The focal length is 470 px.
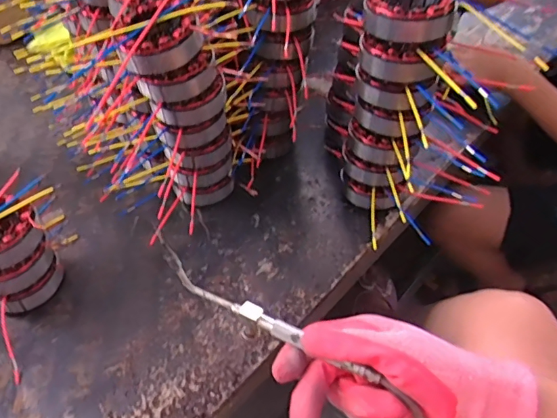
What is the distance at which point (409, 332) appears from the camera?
1.049ft

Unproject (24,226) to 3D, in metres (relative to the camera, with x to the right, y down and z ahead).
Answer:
(-0.262, 0.018, 0.468)

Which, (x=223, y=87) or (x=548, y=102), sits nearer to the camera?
(x=223, y=87)

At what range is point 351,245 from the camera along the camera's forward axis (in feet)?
1.96

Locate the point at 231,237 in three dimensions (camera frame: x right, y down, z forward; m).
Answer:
(-0.062, 0.037, 0.608)

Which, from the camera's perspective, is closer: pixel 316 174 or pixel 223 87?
pixel 223 87

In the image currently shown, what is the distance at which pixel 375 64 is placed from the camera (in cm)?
49.3

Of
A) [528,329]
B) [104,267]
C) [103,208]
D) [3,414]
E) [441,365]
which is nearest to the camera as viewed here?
[441,365]

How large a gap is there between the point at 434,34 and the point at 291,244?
0.931 ft

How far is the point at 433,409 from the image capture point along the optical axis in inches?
12.26

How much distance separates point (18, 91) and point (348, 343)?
81.1 centimetres

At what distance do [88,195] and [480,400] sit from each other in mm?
553

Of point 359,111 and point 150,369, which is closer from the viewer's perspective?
point 150,369

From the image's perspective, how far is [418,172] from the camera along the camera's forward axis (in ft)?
2.08

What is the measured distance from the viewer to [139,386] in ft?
1.55

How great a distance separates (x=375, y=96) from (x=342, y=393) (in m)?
0.32

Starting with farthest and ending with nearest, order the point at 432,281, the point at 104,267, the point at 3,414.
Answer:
the point at 432,281
the point at 104,267
the point at 3,414

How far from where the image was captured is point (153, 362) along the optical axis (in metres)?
0.49

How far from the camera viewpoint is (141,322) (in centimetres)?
52.2

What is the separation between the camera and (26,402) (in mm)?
458

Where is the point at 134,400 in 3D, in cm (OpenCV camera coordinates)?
(-14.4, 19.0, 46.2)

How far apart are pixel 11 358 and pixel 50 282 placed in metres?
0.09

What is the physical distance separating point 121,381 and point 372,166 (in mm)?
372
